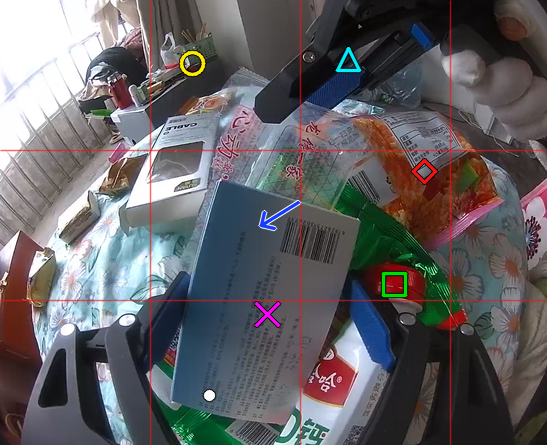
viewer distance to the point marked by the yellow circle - 92 centimeters.
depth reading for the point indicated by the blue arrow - 10 centimeters.
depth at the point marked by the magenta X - 10 centimeters.
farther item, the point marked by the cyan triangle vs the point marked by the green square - The point marked by the green square.
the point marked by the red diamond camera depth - 12 centimeters.
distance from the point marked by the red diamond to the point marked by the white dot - 18 centimeters.
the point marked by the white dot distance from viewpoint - 9 centimeters.
